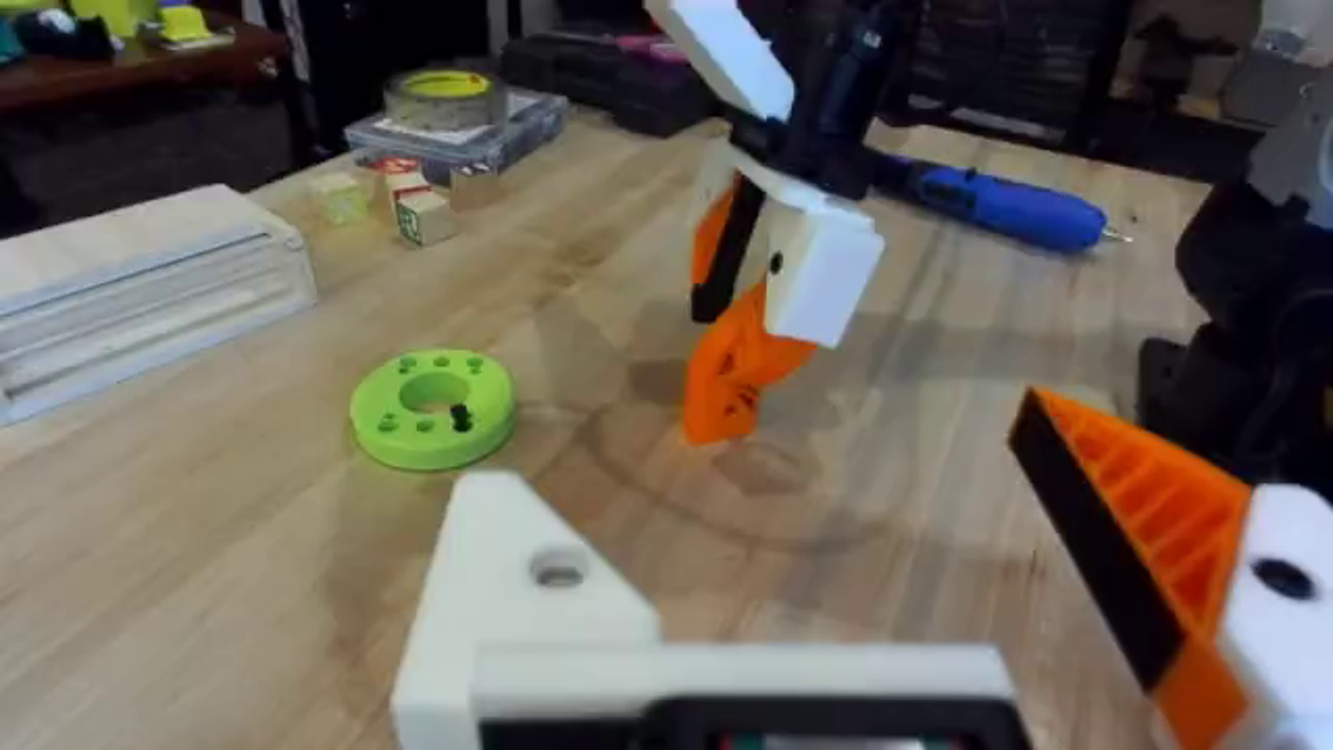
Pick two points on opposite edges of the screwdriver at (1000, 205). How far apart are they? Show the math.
Real size ≈ 4.4 cm
Opposite edges: (994, 230), (1007, 179)
Apparent size = √((1007 - 994)² + (230 - 179)²) = 53 px
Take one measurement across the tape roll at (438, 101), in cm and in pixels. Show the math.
Real size ≈ 10.6 cm
Opposite edges: (386, 100), (505, 100)
Apparent size = 505 - 386 = 119 px
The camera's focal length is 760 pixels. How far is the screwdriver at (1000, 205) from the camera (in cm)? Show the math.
Depth = focal length × real size / apparent size = 760 × 4.4 / 53 = 63.1 cm
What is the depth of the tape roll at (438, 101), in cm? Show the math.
Depth = focal length × real size / apparent size = 760 × 10.6 / 119 = 67.7 cm
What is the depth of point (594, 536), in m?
0.369
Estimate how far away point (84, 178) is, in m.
2.596
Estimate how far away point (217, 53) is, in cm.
131.4
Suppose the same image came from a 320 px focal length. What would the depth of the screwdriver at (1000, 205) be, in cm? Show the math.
Depth = focal length × real size / apparent size = 320 × 4.4 / 53 = 26.6 cm
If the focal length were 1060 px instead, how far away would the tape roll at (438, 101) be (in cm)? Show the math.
Depth = focal length × real size / apparent size = 1060 × 10.6 / 119 = 94.4 cm
